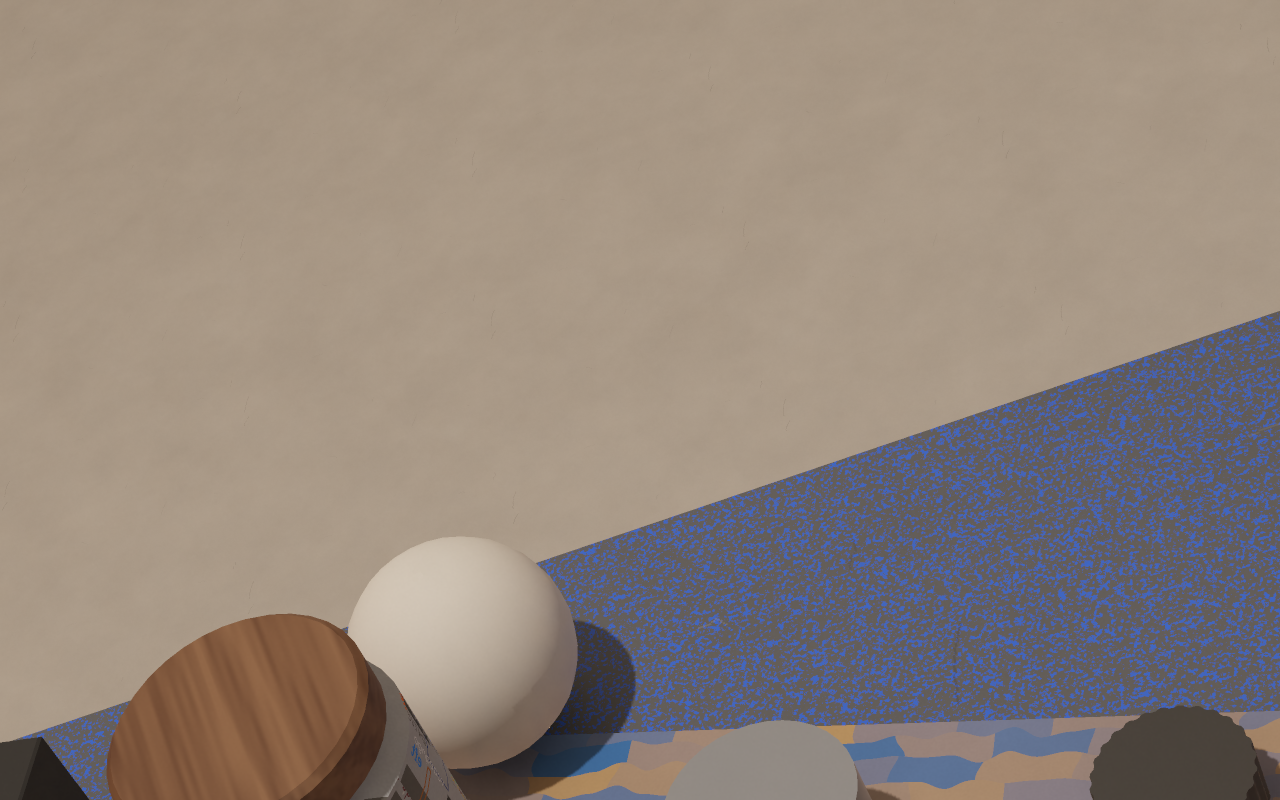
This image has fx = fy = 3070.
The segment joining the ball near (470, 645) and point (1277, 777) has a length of 0.22m.
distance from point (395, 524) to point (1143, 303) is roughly 0.52m
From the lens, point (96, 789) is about 0.95m away.
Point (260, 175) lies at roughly 2.40m from the camera.
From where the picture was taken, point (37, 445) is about 2.26m away.
